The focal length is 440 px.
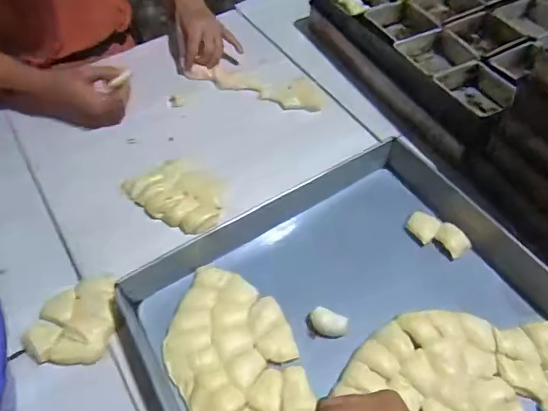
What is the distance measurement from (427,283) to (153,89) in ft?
1.875

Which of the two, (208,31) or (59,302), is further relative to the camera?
(208,31)

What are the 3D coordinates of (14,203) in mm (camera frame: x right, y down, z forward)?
(-388, -3, 684)

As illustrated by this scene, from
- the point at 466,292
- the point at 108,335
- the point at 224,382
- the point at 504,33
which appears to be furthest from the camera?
the point at 504,33

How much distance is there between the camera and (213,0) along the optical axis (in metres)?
1.322

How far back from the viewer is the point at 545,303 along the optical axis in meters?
0.533

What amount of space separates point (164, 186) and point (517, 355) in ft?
1.714

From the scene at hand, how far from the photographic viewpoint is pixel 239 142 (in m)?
0.826

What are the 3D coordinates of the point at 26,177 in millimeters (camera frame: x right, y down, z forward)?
(-390, -45, 717)

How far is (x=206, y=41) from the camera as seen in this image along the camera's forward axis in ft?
2.668

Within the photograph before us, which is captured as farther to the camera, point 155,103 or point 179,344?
point 155,103

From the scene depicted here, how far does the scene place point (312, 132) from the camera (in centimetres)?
80.1

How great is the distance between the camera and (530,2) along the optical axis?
80.3 cm

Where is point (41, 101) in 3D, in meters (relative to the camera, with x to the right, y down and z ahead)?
(-0.386, -0.172, 0.754)

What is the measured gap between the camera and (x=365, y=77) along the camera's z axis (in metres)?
0.809

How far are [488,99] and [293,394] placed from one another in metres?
0.528

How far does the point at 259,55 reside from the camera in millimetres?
836

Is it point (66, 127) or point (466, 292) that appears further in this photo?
point (66, 127)

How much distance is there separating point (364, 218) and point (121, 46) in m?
0.673

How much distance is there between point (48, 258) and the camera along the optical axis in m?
0.634

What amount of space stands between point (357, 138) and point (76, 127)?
48.9 cm

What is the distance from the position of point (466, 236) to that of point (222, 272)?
34.2cm

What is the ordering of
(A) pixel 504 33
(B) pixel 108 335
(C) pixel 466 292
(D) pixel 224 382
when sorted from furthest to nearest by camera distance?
1. (A) pixel 504 33
2. (C) pixel 466 292
3. (B) pixel 108 335
4. (D) pixel 224 382
